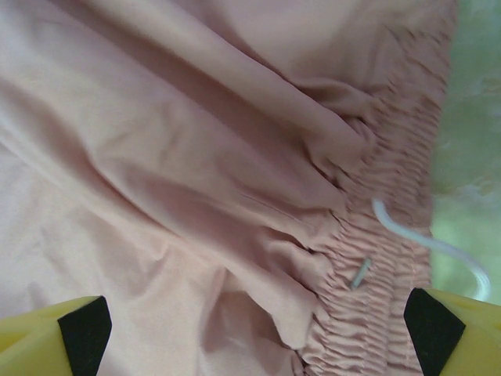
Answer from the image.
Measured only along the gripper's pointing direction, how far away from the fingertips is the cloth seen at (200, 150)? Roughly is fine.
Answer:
Looks like 3 in.
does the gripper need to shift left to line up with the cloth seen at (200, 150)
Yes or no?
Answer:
yes
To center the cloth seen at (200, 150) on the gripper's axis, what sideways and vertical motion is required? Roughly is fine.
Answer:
It's 1 in left and 1 in up in the gripper's frame.
